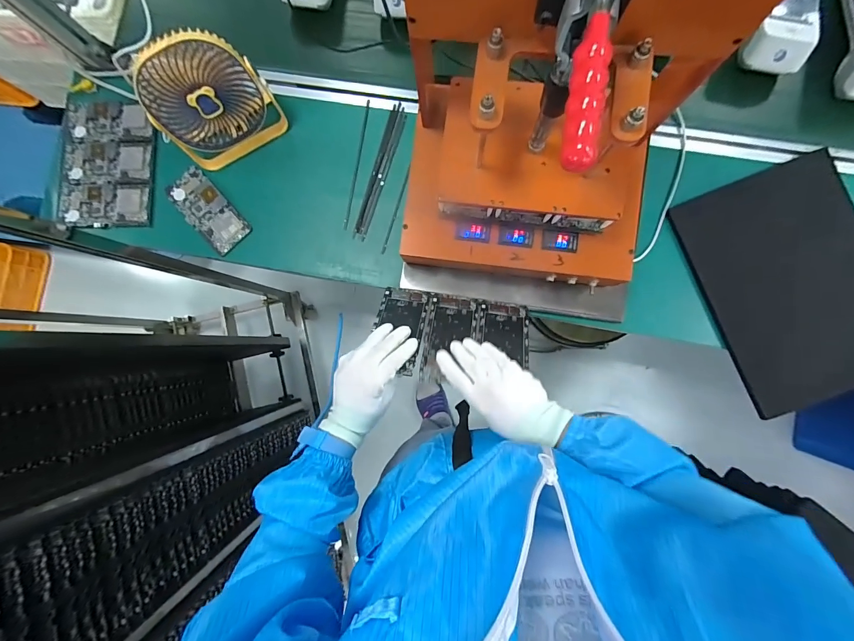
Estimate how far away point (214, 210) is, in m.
0.608
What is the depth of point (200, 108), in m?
0.502
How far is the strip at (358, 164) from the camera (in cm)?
60.3
